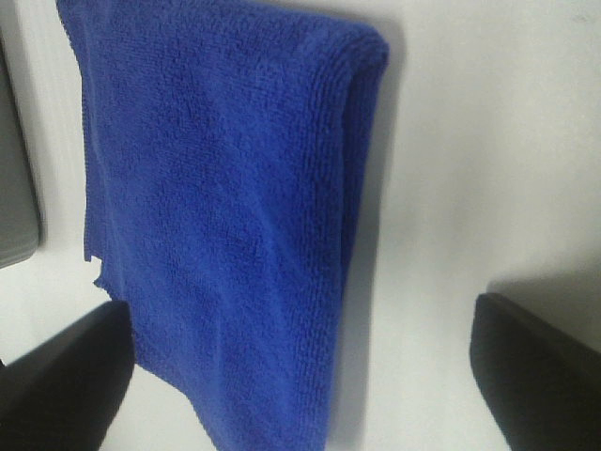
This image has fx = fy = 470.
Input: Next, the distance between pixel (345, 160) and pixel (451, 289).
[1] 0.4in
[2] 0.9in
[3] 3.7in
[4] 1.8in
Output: 4
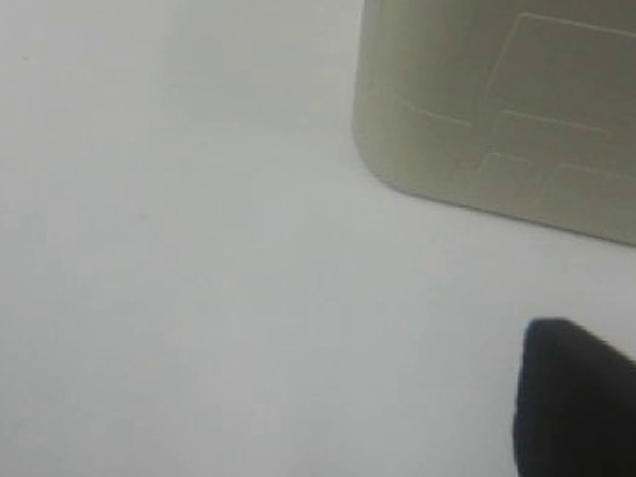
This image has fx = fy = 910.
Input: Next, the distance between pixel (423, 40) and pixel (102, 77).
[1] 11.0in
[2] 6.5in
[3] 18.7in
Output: 2
